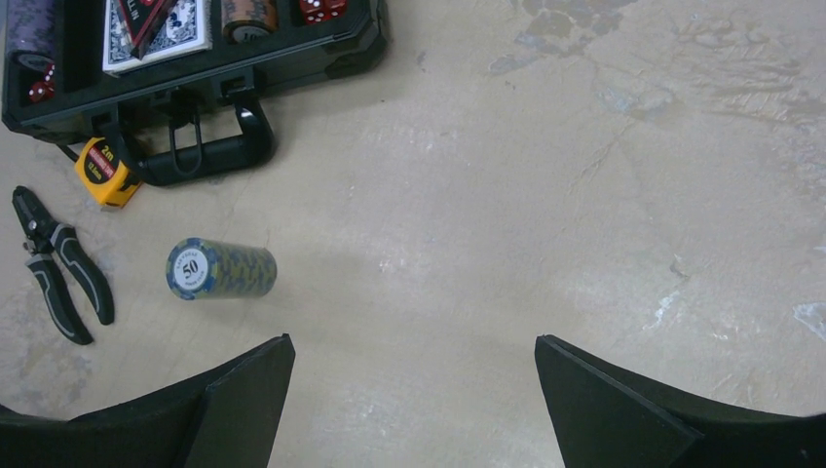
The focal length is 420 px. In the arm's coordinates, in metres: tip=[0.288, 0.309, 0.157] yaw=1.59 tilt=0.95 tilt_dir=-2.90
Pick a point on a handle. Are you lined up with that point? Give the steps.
Handle: pixel (41, 263)
Where the gripper would land if lowered vertically: (478, 330)
Offset right in the image ≈ -0.390 m
Offset up in the image ≈ 0.058 m
Image right, in the arm's axes = (cos(yaw), sin(yaw)) = (cos(1.59), sin(1.59)) = (-0.019, 1.000)
Image up, in the arm's axes = (-sin(yaw), cos(yaw)) = (-1.000, -0.019)
Move = offset right · image right + offset up · image up = -0.390 · (-0.019, 1.000) + 0.058 · (-1.000, -0.019) = (-0.051, -0.391) m
Goal = tip + move = (0.288, 0.309) + (-0.051, -0.391) = (0.237, -0.082) m
Distance to move = √((-0.051)² + (-0.391)²) = 0.394 m
Lined up (within 0.02 m)? 0.394 ≥ 0.02, so no
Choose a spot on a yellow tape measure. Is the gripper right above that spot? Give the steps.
Yellow tape measure: pixel (110, 182)
Where the gripper would land if lowered vertically: (478, 330)
Offset right in the image ≈ -0.302 m
Offset up in the image ≈ 0.123 m
Image right, in the arm's axes = (cos(yaw), sin(yaw)) = (cos(1.59), sin(1.59)) = (-0.019, 1.000)
Image up, in the arm's axes = (-sin(yaw), cos(yaw)) = (-1.000, -0.019)
Move = offset right · image right + offset up · image up = -0.302 · (-0.019, 1.000) + 0.123 · (-1.000, -0.019) = (-0.117, -0.304) m
Goal = tip + move = (0.288, 0.309) + (-0.117, -0.304) = (0.171, 0.005) m
Distance to move = √((-0.117)² + (-0.304)²) = 0.326 m
Lined up (within 0.02 m)? 0.326 ≥ 0.02, so no
